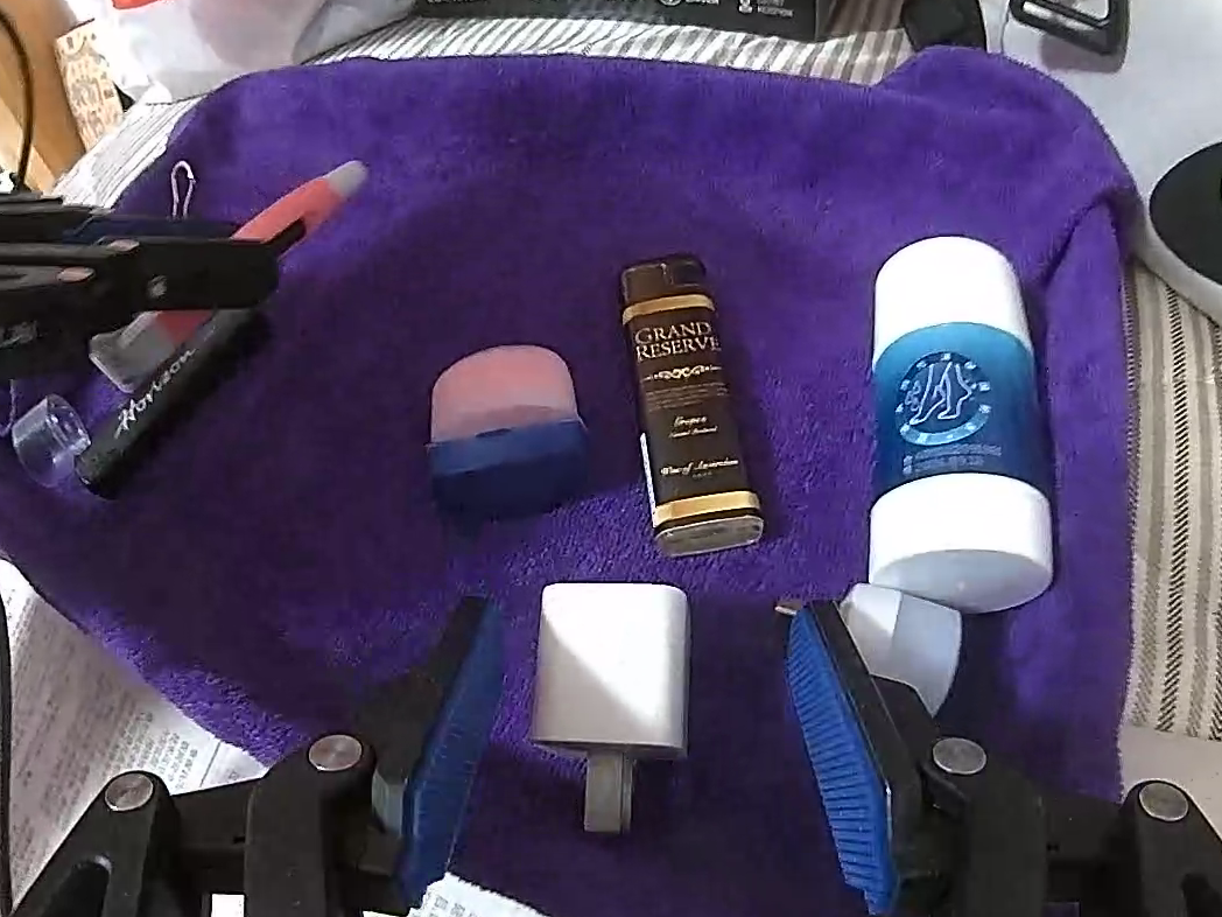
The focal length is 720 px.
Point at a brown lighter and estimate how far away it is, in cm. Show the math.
Location: (689, 405)
Endpoints: (639, 417), (733, 395)
Span in pixels = √((733 − 639)² + (417 − 395)²) = 97 px
True span ≈ 2.2 cm
Distance from the camera = focal length × true span / span in pixels = 720 × 2.2 / 97 = 16.3 cm
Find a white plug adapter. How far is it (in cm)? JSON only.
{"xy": [613, 670], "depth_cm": 11.4}
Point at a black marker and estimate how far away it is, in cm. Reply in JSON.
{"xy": [162, 399], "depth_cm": 18.4}
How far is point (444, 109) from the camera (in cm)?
22.7
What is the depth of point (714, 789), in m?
0.12
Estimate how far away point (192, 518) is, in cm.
17.1
